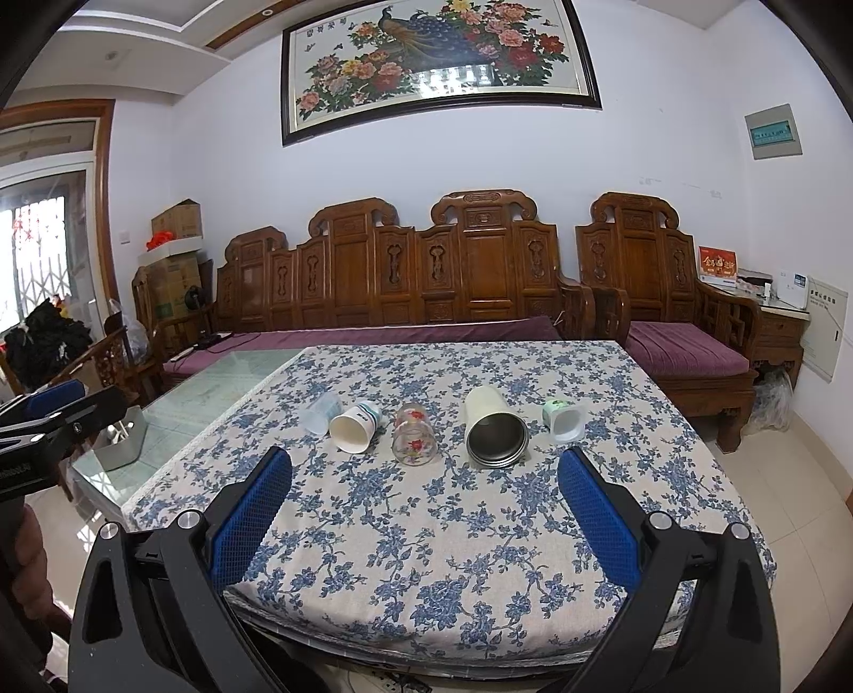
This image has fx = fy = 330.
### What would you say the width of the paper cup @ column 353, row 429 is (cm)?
6.5 centimetres

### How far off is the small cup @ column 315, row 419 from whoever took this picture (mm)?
583 millimetres

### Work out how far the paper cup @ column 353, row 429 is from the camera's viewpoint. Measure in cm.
51.1 centimetres

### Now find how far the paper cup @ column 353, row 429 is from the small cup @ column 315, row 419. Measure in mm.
115 millimetres

